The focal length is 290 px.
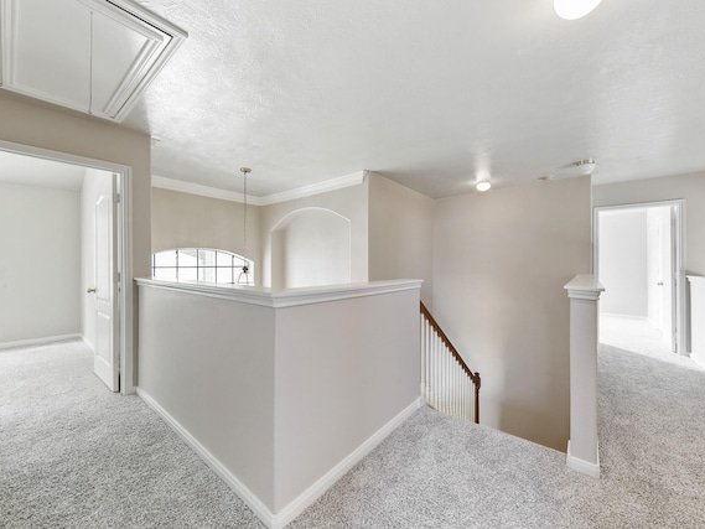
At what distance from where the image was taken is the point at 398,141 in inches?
111

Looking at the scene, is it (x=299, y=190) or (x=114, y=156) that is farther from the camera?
(x=299, y=190)

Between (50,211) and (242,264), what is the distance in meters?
2.86

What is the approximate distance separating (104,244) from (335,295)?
2682 millimetres

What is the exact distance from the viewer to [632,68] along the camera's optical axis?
1.73 meters

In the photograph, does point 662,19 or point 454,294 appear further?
point 454,294

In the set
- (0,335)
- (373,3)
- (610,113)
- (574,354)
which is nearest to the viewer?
(373,3)

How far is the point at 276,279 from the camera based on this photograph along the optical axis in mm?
5434

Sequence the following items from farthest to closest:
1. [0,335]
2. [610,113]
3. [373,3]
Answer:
[0,335], [610,113], [373,3]

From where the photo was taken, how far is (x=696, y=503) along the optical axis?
1489 mm

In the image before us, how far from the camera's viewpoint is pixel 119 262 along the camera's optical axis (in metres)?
2.57

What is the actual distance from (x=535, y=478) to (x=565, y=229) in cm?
355

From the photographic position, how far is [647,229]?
6496 mm

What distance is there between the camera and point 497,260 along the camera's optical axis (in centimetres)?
461

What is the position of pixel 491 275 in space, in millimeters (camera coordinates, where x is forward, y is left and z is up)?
(4665, -2221, -181)

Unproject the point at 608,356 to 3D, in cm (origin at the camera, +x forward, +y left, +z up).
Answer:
(396, -348, -125)

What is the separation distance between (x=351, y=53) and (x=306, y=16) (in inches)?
12.5

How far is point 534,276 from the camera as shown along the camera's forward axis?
431 cm

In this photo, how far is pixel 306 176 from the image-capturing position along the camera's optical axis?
3989 millimetres

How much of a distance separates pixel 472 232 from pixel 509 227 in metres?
0.54

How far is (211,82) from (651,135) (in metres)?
3.73

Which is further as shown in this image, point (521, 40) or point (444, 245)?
point (444, 245)

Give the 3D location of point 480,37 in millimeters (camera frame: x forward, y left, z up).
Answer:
(1508, -660, 1172)
